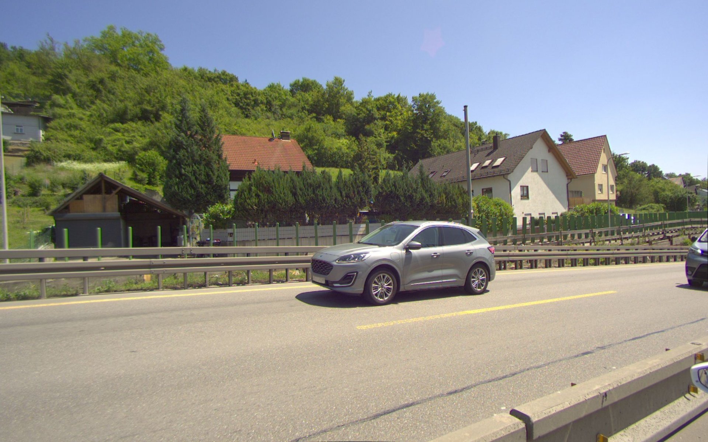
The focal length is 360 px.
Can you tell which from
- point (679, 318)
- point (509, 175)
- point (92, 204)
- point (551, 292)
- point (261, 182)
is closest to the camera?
point (679, 318)

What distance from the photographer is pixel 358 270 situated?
25.2 feet

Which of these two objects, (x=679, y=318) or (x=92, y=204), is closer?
(x=679, y=318)

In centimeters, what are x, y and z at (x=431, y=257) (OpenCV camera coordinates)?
(158, 69, 762)

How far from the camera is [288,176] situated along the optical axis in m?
19.7

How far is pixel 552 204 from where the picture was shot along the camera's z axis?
131 ft

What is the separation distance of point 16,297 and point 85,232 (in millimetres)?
16102

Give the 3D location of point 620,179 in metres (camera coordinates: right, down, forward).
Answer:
(57.59, -9.25, 79.16)

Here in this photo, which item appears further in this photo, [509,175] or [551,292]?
[509,175]

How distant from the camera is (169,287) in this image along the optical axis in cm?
805

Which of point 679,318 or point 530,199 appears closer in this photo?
point 679,318

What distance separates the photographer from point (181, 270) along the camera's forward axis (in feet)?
26.6

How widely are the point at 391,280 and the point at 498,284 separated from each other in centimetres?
313

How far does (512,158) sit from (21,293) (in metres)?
36.3

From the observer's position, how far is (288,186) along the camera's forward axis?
758 inches

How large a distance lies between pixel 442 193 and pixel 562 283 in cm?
1484

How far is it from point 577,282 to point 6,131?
58.7m

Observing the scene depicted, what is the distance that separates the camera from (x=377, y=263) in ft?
23.9

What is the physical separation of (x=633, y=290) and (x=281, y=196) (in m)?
14.8

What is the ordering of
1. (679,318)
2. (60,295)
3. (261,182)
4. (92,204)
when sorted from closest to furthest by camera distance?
(679,318) → (60,295) → (261,182) → (92,204)

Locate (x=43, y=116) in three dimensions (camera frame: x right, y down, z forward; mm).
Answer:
(-40294, -13208, 46706)

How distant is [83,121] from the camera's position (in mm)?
42162

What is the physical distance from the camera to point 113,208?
21.1 m
